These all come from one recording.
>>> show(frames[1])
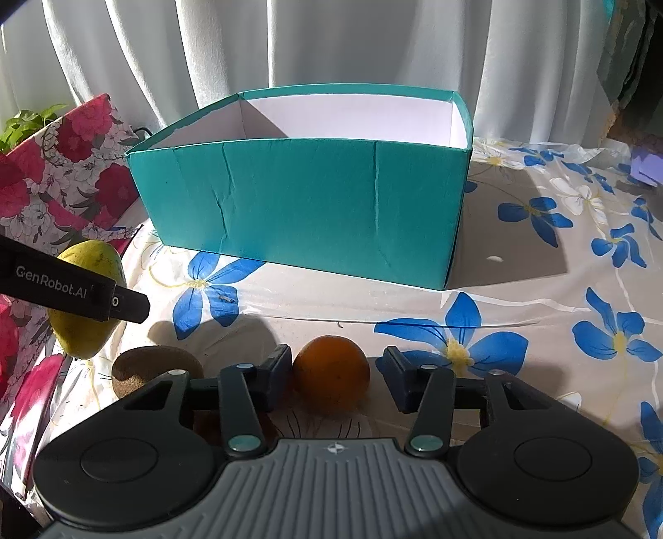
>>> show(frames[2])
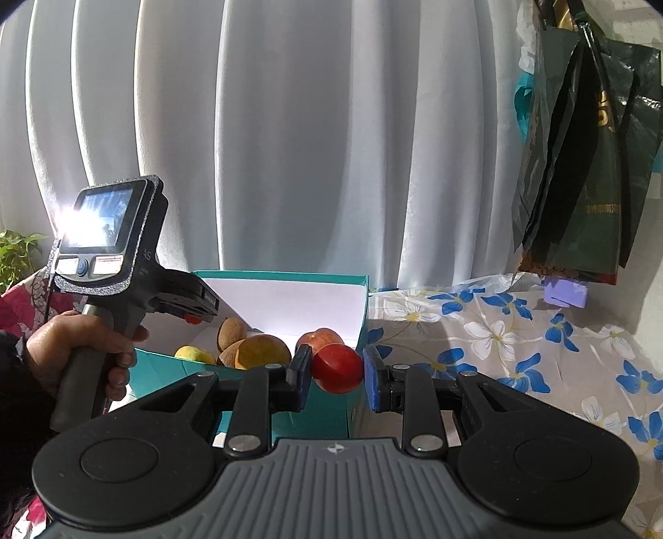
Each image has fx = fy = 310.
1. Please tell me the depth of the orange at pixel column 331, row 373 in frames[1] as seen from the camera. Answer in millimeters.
128 millimeters.
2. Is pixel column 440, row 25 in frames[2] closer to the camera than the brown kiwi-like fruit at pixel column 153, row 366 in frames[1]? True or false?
False.
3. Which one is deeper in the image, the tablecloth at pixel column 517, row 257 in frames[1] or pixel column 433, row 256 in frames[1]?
The tablecloth at pixel column 517, row 257 in frames[1].
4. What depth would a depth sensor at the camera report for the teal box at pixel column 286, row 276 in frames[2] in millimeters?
442 millimeters.
